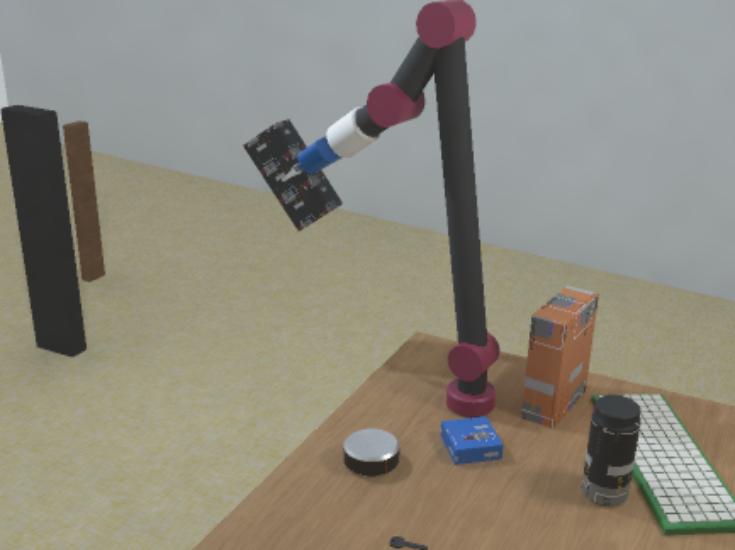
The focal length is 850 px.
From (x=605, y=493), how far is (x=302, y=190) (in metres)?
0.704

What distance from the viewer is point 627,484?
1195 millimetres

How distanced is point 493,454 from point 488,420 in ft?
0.242

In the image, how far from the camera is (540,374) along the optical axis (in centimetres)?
137.4

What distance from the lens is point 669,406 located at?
143.5 centimetres

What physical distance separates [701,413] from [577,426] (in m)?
0.234

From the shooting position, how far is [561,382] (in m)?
1.368

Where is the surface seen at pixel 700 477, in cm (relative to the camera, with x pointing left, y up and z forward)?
(-50.0, -30.5, 124.2)

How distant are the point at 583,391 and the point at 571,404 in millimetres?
56

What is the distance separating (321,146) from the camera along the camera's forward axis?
1388 millimetres

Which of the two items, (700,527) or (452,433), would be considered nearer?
(700,527)

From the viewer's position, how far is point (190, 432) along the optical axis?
2.548 m

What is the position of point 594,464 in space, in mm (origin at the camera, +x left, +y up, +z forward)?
(-324, -270, 1189)

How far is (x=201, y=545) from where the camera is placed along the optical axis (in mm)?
1134

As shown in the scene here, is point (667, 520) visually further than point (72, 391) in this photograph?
No

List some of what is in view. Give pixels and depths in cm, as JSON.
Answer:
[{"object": "can", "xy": [370, 452], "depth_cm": 127.0}, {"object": "keyboard", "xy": [679, 476], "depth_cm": 125.1}, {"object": "box", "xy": [471, 440], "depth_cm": 131.2}, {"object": "jar", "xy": [611, 450], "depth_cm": 116.5}]

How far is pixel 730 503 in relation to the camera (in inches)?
46.72

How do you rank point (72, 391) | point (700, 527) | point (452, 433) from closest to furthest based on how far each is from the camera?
point (700, 527)
point (452, 433)
point (72, 391)
